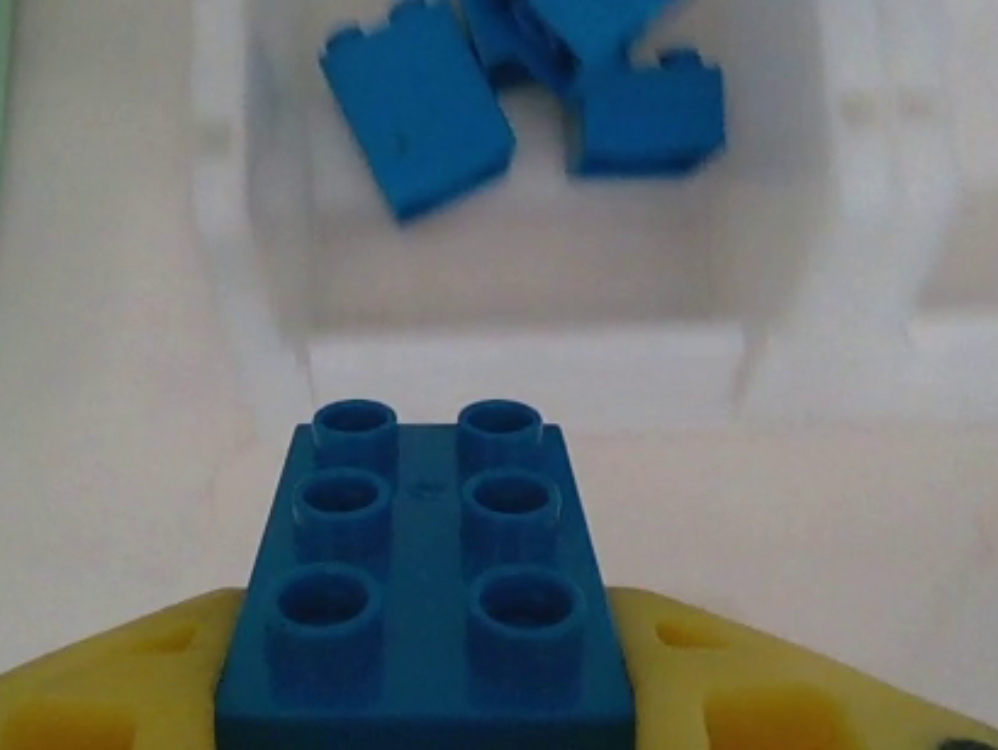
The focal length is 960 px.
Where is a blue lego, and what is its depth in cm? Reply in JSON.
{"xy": [424, 692], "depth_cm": 6.7}
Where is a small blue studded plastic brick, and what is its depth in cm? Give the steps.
Position in the image: (646, 120)
Endpoints: (578, 114), (724, 114)
Size in pixels = 724 - 578 = 146 px
Physical size: about 3.2 cm
Distance = focal length * physical size / size in pixels = 960 * 3.2 / 146 = 21.0 cm
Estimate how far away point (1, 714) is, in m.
0.068
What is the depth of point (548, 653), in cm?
6.7
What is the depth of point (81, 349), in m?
0.242
